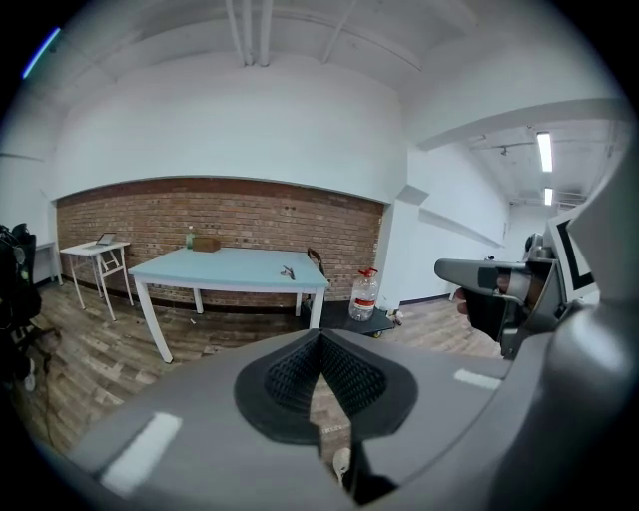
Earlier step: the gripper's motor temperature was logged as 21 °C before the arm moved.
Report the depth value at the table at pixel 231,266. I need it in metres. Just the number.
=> 0.86
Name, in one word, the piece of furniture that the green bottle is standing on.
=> Table
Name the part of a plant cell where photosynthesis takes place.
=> The chloroplast
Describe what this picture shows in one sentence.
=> A wide-angle view from a gripper shows a white-walled room with a light blue table in front of a low brick section, a smaller white table to the left and a large clear jug near the floor.
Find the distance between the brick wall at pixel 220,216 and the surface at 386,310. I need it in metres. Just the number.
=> 2.13
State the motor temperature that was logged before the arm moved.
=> The logged motor temperature was 21 °C.
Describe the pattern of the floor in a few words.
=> Wood-look planks
